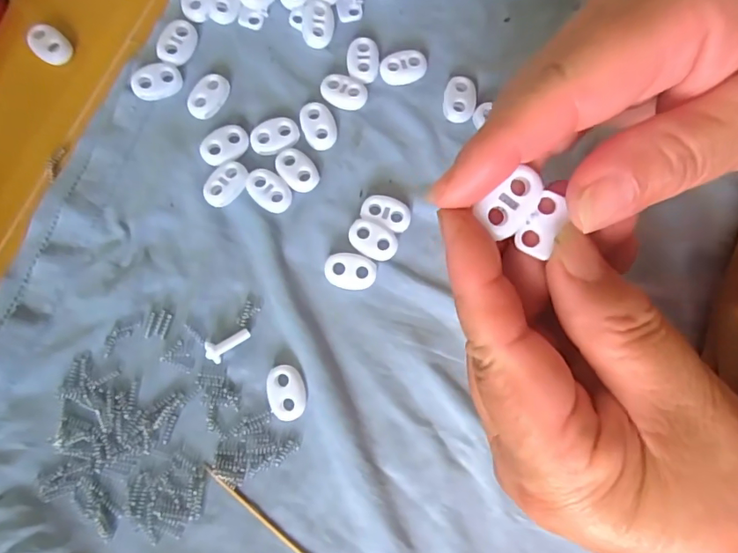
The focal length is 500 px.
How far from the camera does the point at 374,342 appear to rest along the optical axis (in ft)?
0.708

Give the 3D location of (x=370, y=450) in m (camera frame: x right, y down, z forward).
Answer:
(0.001, 0.071, 0.205)

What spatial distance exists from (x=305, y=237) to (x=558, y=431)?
13.8 centimetres

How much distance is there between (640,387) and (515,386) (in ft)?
0.105

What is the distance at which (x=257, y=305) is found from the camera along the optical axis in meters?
0.216

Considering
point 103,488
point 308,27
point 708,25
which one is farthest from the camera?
point 308,27

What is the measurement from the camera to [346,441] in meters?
0.203

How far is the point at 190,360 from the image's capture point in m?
0.212

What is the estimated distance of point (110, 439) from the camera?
0.670ft

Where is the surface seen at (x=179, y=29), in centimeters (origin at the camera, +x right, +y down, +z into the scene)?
(-8.9, -11.6, 23.5)

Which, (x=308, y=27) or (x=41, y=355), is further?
(x=308, y=27)

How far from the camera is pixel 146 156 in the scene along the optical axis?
22.9cm

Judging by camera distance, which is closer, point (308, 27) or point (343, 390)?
point (343, 390)

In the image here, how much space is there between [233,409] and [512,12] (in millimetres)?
227

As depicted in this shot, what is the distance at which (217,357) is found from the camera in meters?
0.209

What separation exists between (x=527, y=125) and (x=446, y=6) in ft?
0.510

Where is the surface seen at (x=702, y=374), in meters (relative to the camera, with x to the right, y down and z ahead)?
(0.084, 0.025, 0.126)

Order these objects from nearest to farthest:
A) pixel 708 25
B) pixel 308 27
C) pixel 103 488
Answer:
pixel 708 25
pixel 103 488
pixel 308 27

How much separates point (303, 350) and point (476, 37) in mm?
172

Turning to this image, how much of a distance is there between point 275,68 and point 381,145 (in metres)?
0.064

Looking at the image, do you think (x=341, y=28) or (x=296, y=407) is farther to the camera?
(x=341, y=28)

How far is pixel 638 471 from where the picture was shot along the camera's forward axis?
0.119m

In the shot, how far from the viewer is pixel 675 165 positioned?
5.05 inches
